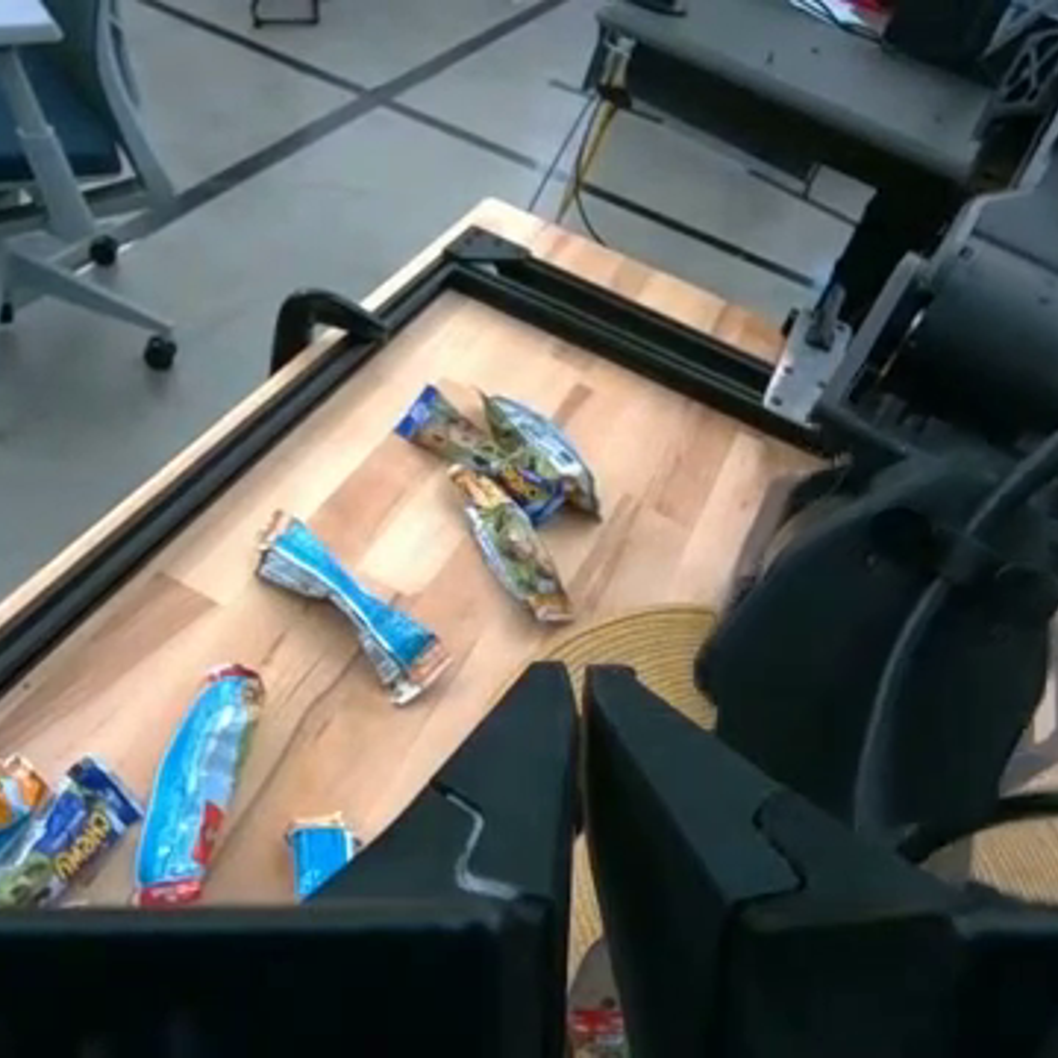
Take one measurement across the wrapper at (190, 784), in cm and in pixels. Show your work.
Actual span ~ 3.5 cm
Endpoints: (157, 773), (229, 798)
Span in pixels = sqrt((229 - 157)**2 + (798 - 773)**2) = 76 px
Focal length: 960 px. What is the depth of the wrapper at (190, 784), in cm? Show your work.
Depth = focal length * actual span / span in pixels = 960 * 3.5 / 76 = 44.2 cm
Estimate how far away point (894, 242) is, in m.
0.974
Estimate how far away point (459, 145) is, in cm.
294.6
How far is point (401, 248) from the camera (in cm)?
244.0
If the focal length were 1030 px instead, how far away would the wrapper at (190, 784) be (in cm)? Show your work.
Depth = focal length * actual span / span in pixels = 1030 * 3.5 / 76 = 47.4 cm
